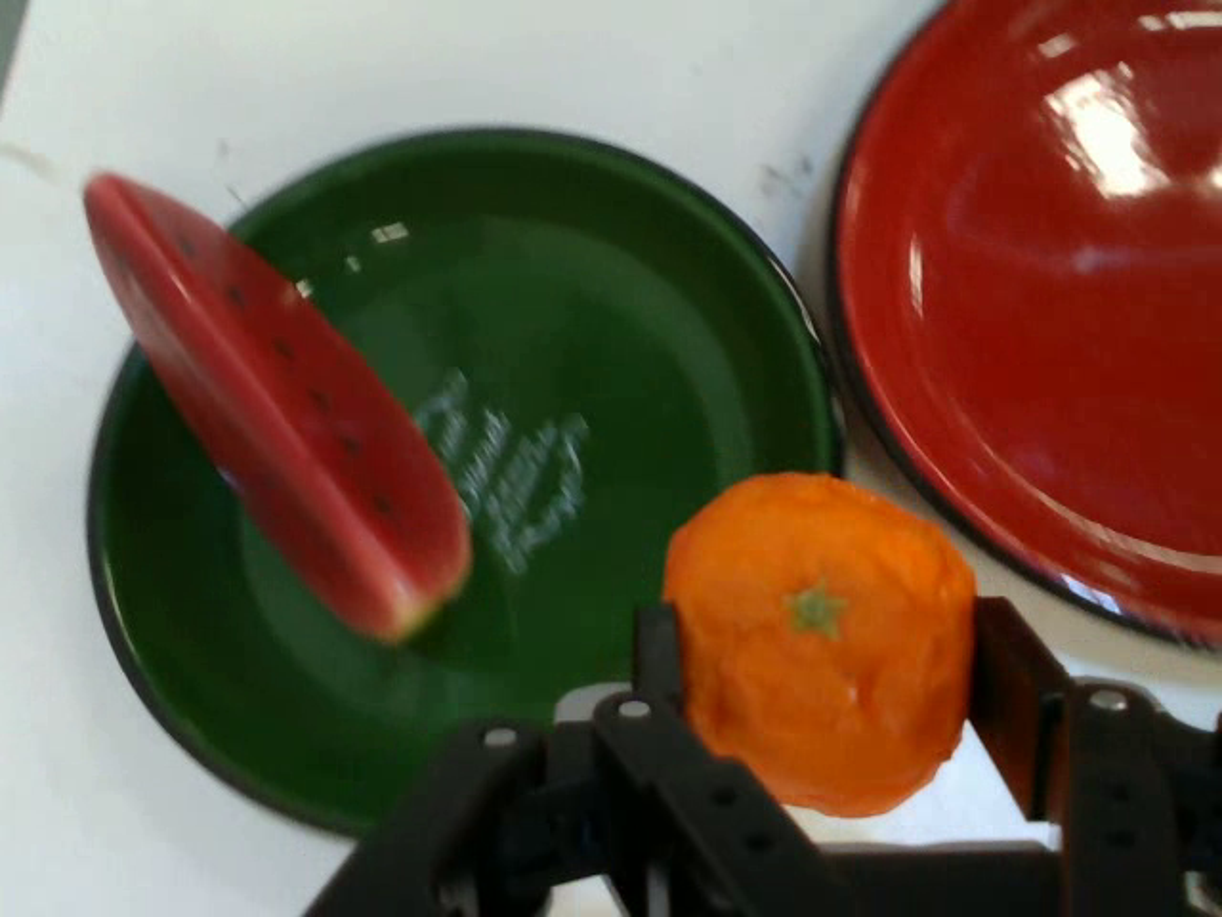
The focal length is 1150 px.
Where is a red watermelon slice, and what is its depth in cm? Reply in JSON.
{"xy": [277, 402], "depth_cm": 29.3}
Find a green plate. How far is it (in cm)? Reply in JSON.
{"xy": [631, 342], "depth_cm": 36.7}
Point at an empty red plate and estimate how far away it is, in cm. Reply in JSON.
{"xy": [1070, 289], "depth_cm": 35.5}
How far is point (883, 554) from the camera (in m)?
0.173
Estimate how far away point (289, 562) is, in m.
0.349
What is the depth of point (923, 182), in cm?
36.1
